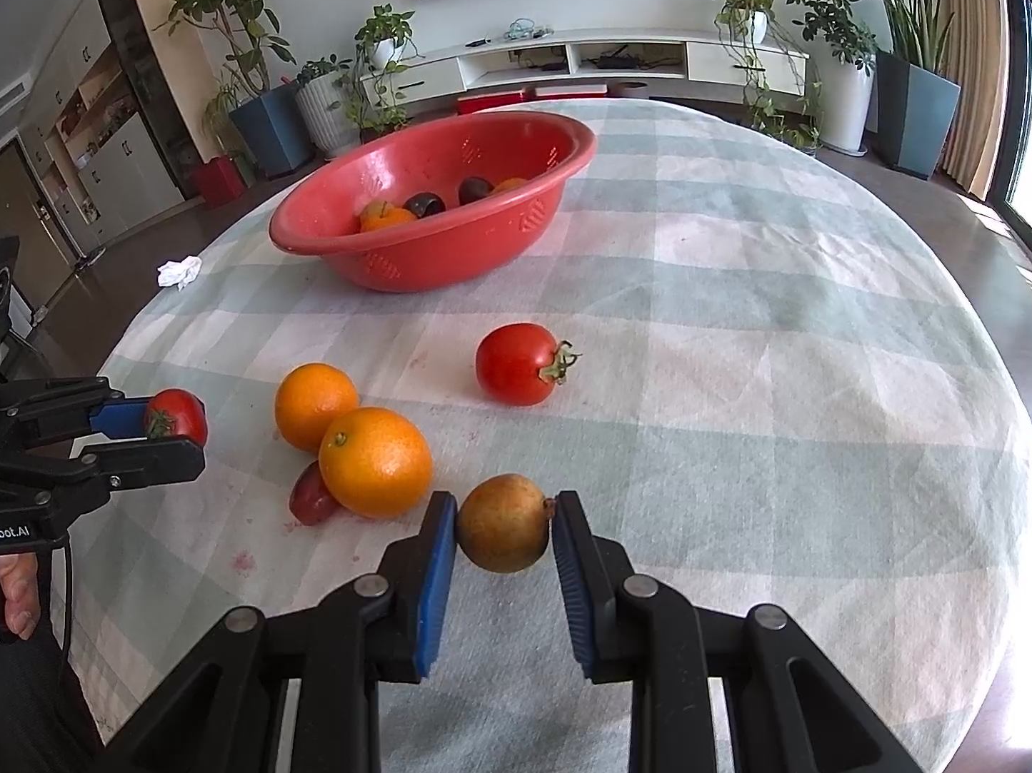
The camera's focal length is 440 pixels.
Query: After rotating the image 360 degrees, is the small round brownish-yellow fruit at (503,522) on the left or right of the crumpled white tissue?
A: left
B: right
Result: B
Query: Which of the crumpled white tissue or the small round brownish-yellow fruit at (503,522) sits with a smaller gap to the image's upper border?
A: the crumpled white tissue
B: the small round brownish-yellow fruit
Result: A
Query: Would the crumpled white tissue need a longer hook than the small round brownish-yellow fruit at (503,522) to pull it in to the camera?
A: yes
B: no
Result: A
Query: A list of the two items meant to run from left to right was accidentally written right to left. Which item heads that mistaken list, the crumpled white tissue or the small round brownish-yellow fruit at (503,522)?
A: the small round brownish-yellow fruit
B: the crumpled white tissue
Result: A
Query: When painting this scene from back to front, would the crumpled white tissue be painted before the small round brownish-yellow fruit at (503,522)?
A: yes
B: no
Result: A
